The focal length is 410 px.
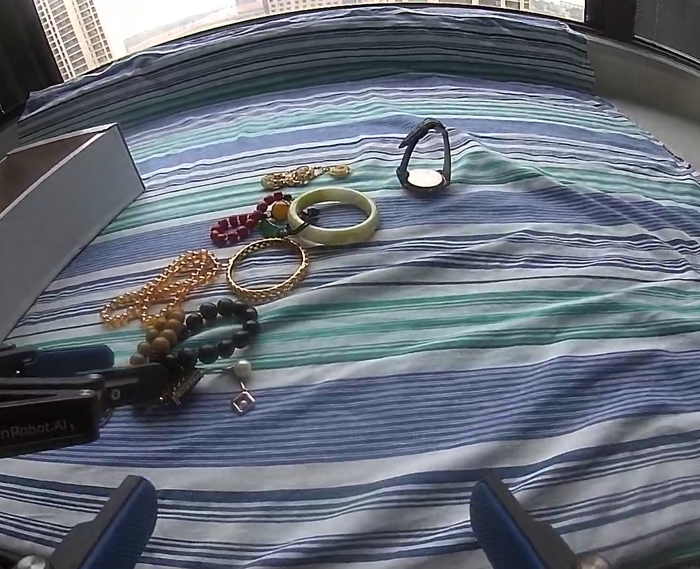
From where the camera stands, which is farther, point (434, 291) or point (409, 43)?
point (409, 43)

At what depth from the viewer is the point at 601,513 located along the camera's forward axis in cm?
16.5

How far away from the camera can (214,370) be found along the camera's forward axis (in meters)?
0.254

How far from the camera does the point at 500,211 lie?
35.7cm

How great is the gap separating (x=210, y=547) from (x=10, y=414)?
127 mm

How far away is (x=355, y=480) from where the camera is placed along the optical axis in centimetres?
19.5

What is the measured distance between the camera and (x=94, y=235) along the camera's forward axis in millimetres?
402

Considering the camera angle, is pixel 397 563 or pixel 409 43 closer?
pixel 397 563

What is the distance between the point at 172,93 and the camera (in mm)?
677

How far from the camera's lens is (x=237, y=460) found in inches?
8.18

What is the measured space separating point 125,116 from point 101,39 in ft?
0.961

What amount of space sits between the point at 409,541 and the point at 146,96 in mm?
822

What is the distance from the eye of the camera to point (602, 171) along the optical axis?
418 mm

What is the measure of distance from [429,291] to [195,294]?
180 mm

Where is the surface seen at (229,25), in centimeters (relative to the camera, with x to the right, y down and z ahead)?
(-23.4, -56.5, 72.6)

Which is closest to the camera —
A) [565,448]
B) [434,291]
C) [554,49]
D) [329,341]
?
[565,448]

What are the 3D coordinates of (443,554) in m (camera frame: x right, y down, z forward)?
(0.048, 0.125, 0.161)

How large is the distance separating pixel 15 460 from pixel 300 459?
0.222 meters

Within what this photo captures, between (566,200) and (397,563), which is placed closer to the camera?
(397,563)

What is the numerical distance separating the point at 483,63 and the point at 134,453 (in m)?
0.791

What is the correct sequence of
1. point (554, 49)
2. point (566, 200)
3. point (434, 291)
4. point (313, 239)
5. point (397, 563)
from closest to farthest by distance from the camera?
1. point (397, 563)
2. point (434, 291)
3. point (313, 239)
4. point (566, 200)
5. point (554, 49)

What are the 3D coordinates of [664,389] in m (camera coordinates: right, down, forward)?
(0.217, 0.058, 0.213)

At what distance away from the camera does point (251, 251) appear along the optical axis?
0.341 meters
